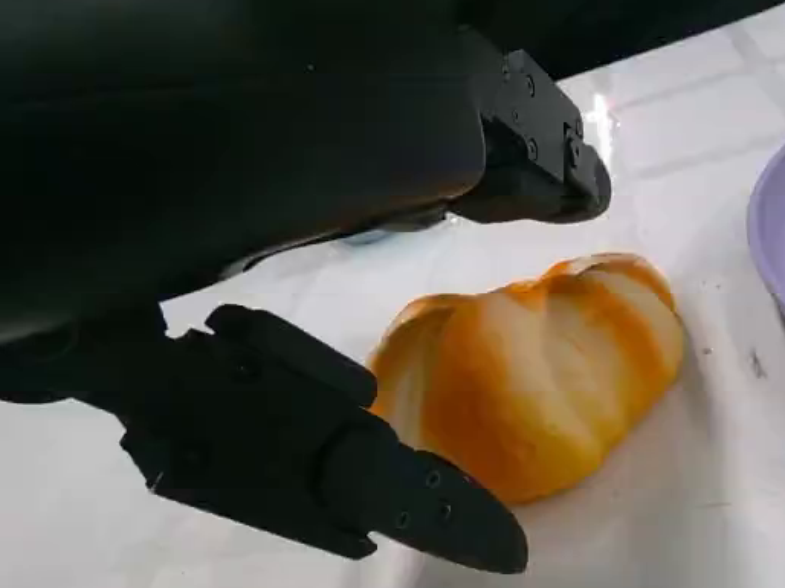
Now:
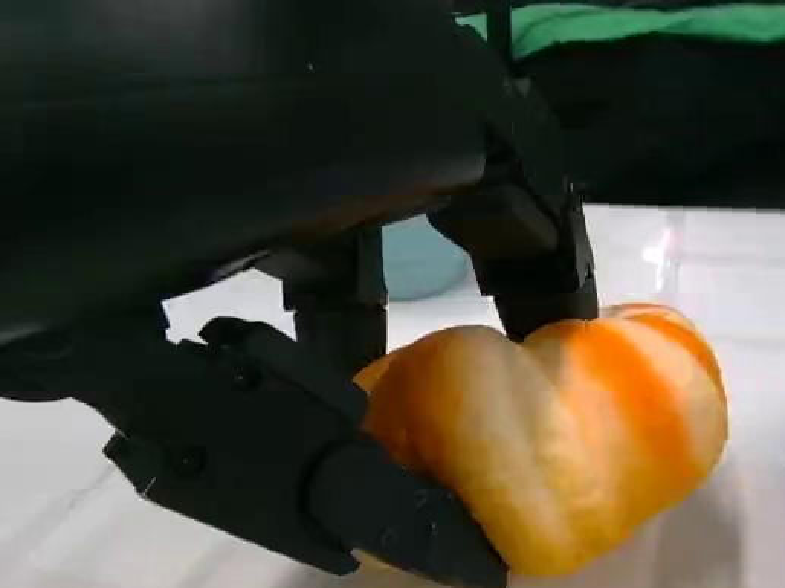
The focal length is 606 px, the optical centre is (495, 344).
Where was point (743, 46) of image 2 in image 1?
out of view
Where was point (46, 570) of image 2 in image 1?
[212, 531]
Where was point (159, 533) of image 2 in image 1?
hidden
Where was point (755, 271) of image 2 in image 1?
[684, 100]
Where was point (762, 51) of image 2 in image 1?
out of view
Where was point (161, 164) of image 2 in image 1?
on the gripper
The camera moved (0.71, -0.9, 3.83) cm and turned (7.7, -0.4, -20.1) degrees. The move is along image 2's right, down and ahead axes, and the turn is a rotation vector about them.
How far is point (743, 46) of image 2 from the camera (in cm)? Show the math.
Same point in image 1: out of view, so can't triangulate
Depth ≈ 50.3 cm
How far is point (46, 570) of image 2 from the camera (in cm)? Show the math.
Same point in image 1: (212, 531)
Lens distortion: too large to triangulate
Depth ≈ 17.9 cm
